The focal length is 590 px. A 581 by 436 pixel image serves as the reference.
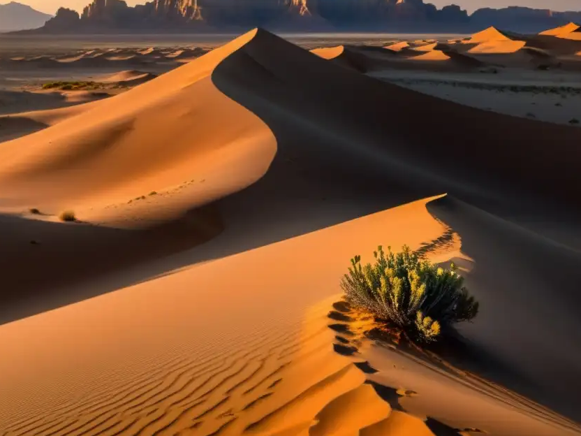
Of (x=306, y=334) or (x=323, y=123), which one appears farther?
(x=323, y=123)

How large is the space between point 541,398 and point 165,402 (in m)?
2.82

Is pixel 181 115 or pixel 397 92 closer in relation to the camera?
pixel 181 115

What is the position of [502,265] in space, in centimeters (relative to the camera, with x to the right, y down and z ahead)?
(255, 57, 716)

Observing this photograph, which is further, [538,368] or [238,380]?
[538,368]

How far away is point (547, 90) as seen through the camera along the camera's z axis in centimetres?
4286

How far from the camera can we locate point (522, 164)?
62.7 feet

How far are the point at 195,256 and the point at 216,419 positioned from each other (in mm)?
6504

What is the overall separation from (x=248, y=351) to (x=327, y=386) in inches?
38.5

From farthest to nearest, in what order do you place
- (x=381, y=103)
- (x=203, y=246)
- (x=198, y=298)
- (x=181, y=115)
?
(x=381, y=103) → (x=181, y=115) → (x=203, y=246) → (x=198, y=298)

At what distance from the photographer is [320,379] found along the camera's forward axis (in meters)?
3.71

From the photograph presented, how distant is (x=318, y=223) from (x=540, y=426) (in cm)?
853

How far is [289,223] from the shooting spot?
11.9 metres

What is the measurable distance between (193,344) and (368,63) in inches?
2277

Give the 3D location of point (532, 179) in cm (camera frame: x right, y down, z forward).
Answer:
(739, -119, 1812)

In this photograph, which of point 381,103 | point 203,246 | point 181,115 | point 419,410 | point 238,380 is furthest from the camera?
point 381,103

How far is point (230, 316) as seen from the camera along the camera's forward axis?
216 inches

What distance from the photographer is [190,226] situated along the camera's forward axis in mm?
11176

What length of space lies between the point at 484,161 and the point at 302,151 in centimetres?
704

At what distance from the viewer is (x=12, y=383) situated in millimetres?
4566

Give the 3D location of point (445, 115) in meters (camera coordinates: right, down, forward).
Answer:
(5.86, -3.88, 22.39)

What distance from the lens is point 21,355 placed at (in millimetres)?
5207

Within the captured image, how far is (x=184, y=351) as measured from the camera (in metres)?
4.64
